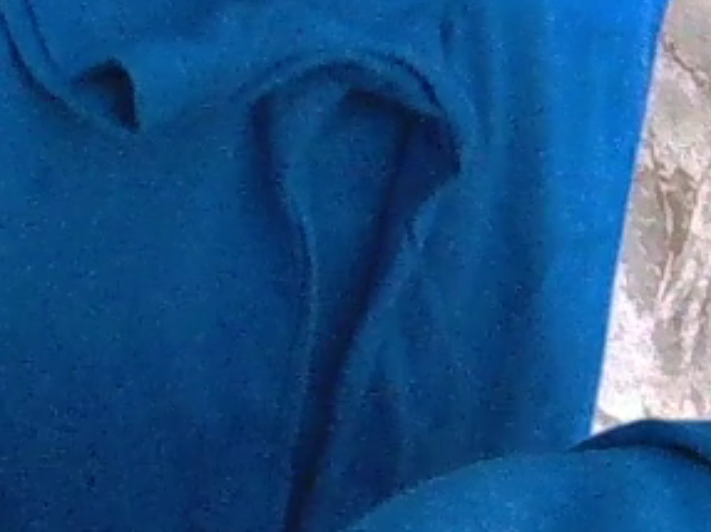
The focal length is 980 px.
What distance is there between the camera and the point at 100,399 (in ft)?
0.68

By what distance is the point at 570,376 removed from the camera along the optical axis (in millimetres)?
296

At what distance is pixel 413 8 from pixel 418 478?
0.12 meters

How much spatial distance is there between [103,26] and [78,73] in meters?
0.01

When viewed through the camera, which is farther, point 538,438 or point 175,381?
point 538,438

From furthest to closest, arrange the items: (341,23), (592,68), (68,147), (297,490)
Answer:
(592,68) > (297,490) > (341,23) > (68,147)

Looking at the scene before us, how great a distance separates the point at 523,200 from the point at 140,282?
4.53 inches

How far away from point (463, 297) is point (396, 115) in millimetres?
60

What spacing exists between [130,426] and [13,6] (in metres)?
0.09

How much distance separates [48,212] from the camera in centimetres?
19.6

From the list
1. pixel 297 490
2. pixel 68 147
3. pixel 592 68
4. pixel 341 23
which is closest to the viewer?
pixel 68 147

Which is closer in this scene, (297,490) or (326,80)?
(326,80)

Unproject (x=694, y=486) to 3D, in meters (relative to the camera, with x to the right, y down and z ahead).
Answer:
(0.059, 0.038, 0.165)

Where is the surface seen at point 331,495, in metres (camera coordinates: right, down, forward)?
(-0.006, 0.059, 0.245)

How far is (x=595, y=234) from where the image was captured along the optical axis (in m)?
0.29

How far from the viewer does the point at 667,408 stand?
36.0cm

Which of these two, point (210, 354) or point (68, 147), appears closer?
point (68, 147)

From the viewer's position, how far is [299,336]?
233 mm

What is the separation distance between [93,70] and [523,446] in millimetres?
167

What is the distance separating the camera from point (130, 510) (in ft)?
0.70

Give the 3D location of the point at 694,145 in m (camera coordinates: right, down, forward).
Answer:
(0.117, -0.041, 0.342)

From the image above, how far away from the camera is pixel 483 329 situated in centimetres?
27.6

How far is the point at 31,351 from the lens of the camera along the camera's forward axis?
19.9 cm
